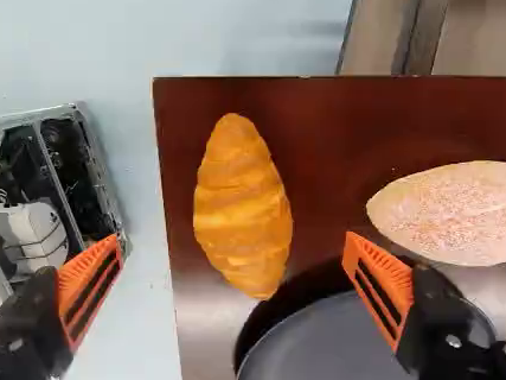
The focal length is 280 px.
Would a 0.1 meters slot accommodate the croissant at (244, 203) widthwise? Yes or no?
yes
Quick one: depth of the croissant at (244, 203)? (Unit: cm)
17.2 centimeters
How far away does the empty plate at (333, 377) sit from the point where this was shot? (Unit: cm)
28.5 centimeters
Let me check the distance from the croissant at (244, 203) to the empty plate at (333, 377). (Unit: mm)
236 millimeters
